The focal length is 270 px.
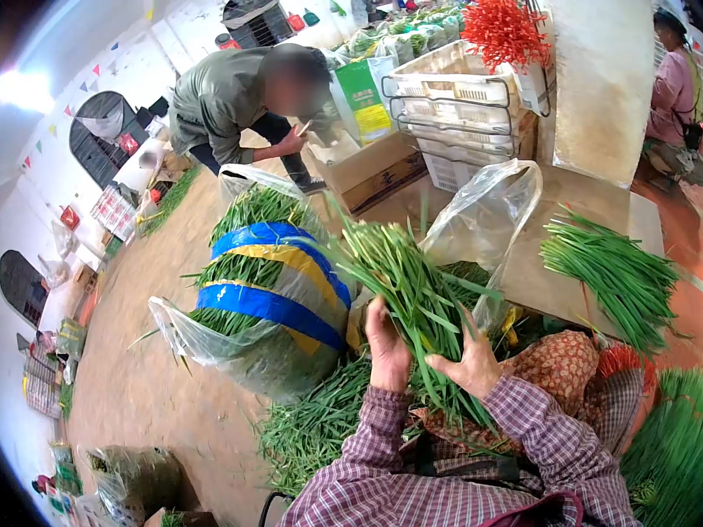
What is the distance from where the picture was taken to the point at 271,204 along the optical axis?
64.1 centimetres

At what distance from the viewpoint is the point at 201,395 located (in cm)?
109.4

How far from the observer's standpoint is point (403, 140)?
3.534 feet

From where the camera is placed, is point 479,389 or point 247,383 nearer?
point 479,389

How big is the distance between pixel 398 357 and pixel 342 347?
46.5cm

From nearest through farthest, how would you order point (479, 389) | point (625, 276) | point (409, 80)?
point (479, 389), point (625, 276), point (409, 80)

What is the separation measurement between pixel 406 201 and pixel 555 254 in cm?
86.5

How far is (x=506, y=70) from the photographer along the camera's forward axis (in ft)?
1.756

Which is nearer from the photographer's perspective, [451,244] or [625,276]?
[625,276]

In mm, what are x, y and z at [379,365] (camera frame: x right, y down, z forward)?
(38, 147, 369)

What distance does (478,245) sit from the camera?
0.666 metres

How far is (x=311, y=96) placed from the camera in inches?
34.37

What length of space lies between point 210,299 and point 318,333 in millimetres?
300

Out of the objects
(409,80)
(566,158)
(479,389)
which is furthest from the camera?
(409,80)

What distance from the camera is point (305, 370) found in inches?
27.35

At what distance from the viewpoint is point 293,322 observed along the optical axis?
614 millimetres

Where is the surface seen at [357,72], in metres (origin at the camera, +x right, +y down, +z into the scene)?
(0.010, -0.913, 1.060)

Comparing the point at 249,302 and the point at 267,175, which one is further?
the point at 267,175

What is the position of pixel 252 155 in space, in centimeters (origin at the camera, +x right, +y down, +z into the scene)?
(-42.4, -45.1, 102.0)

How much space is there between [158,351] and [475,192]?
2025 millimetres

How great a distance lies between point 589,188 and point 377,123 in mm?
969

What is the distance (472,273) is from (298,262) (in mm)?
620

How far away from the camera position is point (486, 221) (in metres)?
0.611
